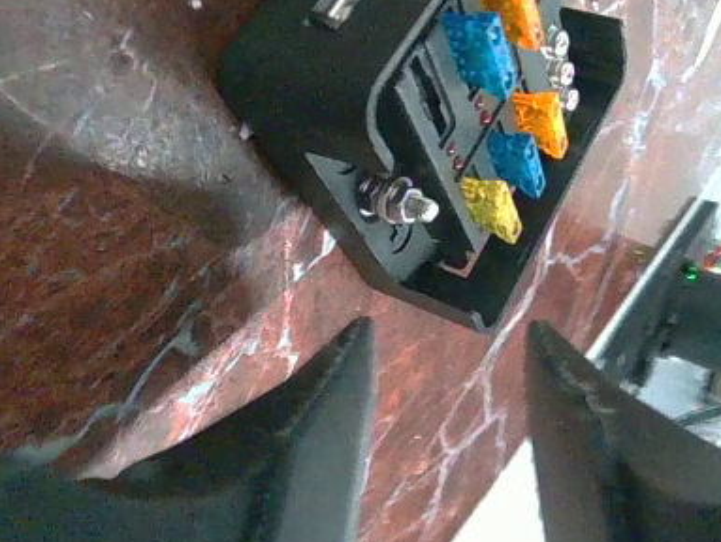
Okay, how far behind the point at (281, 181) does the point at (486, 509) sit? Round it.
Roughly 0.17 m.
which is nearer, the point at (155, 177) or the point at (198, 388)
The point at (155, 177).
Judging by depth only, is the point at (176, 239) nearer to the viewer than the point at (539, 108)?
Yes.
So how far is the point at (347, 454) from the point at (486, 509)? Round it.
Roughly 0.22 m.
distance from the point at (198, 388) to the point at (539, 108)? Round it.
Roughly 0.09 m.
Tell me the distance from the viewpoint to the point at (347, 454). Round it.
Roughly 0.12 m.
